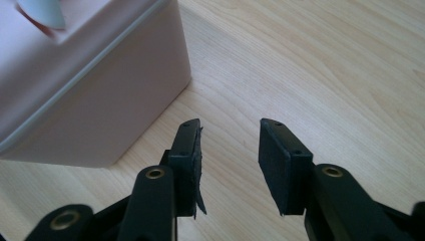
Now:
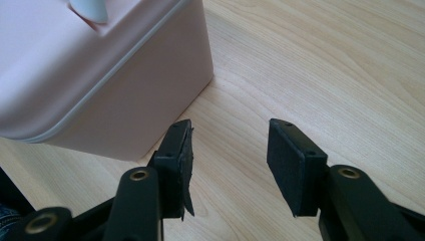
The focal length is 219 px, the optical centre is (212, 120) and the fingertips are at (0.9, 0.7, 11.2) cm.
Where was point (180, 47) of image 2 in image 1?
[154, 52]
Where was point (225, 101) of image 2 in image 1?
[202, 107]
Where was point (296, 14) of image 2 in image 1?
[276, 19]
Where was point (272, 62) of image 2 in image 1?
[251, 68]
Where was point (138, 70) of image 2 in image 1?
[105, 78]
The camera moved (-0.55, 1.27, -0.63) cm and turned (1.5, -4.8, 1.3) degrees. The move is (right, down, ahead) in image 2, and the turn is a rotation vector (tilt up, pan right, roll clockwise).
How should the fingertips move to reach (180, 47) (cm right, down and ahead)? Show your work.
Match in image 1: (154, 52)
Lens distortion: small
Without the rotation = (154, 52) rotated by (-1.5, 4.8, -1.3) degrees = (172, 61)
Parallax in y = 61 − 47 = 14 px
Pixels from centre = 61 − 120 = -59 px
Depth = (focal length × move down − pixels from centre × move ahead) ÷ parallax = (219 × 1.27 − (-59) × (-0.63)) ÷ 14 = (278.13 − 37.17) ÷ 14 = 240.96 ÷ 14 = 17.2 cm
Right of the camera = (x − centre x) × depth ÷ focal length = (180 − 212) × 17.2 ÷ 219 = -2.5 cm
Down from the camera = (y − centre y) × depth ÷ focal length = (47 − 120) × 17.2 ÷ 219 = -5.7 cm
Offset = (right, down, depth) − fingertips = (-2.5, -5.7, 17.2) − (0.9, 0.7, 11.2) = (-3.4, -6.4, 6.0) cm
Is that point where the fingertips would close? no
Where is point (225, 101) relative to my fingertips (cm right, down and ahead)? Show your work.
Match in image 1: (202, 107)
Lens distortion: small, but the point shifts too little to triangulate reliably
Estimated depth ≈ 25.0 cm
Right of the camera = (x − centre x) × depth ÷ focal length = (225 − 212) × 25.0 ÷ 219 = 1.5 cm
Down from the camera = (y − centre y) × depth ÷ focal length = (101 − 120) × 25.0 ÷ 219 = -2.2 cm
Offset = (right, down, depth) − fingertips = (1.5, -2.2, 25.0) − (0.9, 0.7, 11.2) = (0.6, -2.9, 13.8) cm
Is that point where the fingertips would close? no
